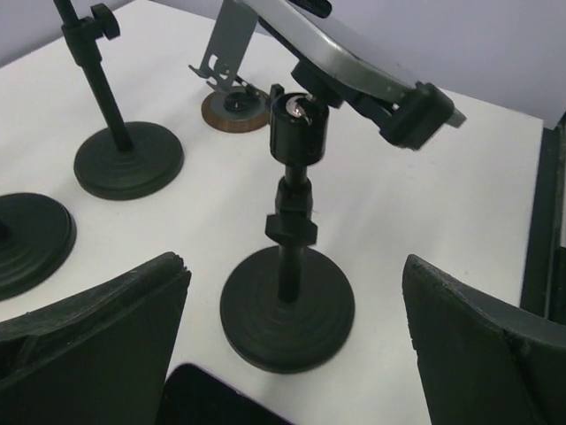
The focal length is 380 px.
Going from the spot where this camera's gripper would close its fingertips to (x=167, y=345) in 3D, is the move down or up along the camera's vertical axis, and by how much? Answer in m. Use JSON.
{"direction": "down", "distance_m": 0.026}

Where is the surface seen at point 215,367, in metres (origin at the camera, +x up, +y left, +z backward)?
(-0.118, 0.051, -0.295)

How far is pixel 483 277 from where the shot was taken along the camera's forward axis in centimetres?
34.8

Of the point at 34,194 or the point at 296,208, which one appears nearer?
the point at 296,208

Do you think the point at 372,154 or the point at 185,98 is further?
the point at 185,98

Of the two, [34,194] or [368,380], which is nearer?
[368,380]

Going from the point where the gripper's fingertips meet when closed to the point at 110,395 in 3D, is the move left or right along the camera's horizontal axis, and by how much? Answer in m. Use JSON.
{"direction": "left", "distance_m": 0.046}

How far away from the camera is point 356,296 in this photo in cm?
33.4

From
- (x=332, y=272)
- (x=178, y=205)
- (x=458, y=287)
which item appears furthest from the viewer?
(x=178, y=205)

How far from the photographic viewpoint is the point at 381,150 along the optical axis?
0.458 m

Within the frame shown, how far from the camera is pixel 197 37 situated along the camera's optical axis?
0.621 m

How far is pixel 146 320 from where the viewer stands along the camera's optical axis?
11.3 cm

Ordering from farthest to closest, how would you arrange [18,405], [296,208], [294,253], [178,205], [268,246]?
[178,205] > [268,246] > [294,253] > [296,208] > [18,405]

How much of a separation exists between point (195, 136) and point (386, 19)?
0.336 metres

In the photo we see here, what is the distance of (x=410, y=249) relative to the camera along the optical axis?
367 mm

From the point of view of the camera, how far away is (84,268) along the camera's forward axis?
0.350 meters

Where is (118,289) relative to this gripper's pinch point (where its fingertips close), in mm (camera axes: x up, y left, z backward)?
(-2, 48, 44)

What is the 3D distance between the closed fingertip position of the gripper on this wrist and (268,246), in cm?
21.9

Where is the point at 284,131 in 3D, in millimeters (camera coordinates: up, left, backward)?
(37, -1, -178)

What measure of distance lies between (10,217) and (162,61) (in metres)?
0.316

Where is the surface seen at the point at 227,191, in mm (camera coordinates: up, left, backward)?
(22, 58, -411)

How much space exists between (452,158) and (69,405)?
18.08 inches

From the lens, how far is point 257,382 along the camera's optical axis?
0.941ft

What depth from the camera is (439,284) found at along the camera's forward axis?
4.09 inches

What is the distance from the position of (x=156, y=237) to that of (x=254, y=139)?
170mm

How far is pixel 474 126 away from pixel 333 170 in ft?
0.704

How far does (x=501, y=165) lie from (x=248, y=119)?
1.025 ft
